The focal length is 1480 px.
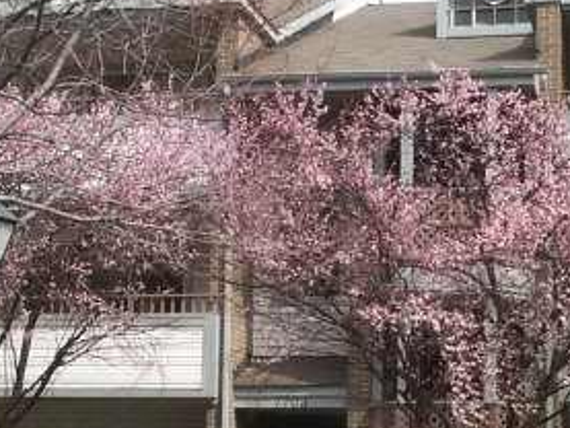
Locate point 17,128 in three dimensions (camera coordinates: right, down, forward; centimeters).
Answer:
(-267, -84, 1502)

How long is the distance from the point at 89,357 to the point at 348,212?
6004 mm

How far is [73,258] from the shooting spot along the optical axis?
696 inches

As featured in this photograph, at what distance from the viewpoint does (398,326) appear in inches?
601

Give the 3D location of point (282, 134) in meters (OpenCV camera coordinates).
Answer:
(-0.02, -0.91, 17.16)

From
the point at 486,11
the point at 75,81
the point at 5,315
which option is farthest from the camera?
the point at 486,11

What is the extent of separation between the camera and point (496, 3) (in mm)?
22989

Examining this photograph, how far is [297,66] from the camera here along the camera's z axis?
68.6 ft

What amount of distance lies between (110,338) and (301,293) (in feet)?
16.3

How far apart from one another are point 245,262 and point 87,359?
14.4 feet

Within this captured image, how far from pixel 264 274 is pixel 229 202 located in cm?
89

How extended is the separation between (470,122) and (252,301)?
4.86 metres

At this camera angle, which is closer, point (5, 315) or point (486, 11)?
point (5, 315)

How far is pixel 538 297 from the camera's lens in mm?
15227

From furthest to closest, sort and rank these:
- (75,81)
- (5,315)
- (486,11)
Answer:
(486,11) > (5,315) > (75,81)

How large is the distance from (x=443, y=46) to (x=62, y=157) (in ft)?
30.2

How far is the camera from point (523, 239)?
15.0 m

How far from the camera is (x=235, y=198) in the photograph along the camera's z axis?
16.5 meters

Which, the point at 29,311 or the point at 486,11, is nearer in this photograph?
the point at 29,311

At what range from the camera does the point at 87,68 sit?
48.0 feet

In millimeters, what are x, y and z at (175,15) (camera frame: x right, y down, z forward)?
(-1040, -1892, 14422)

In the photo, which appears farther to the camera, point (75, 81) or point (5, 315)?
point (5, 315)

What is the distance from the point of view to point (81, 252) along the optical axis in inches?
699
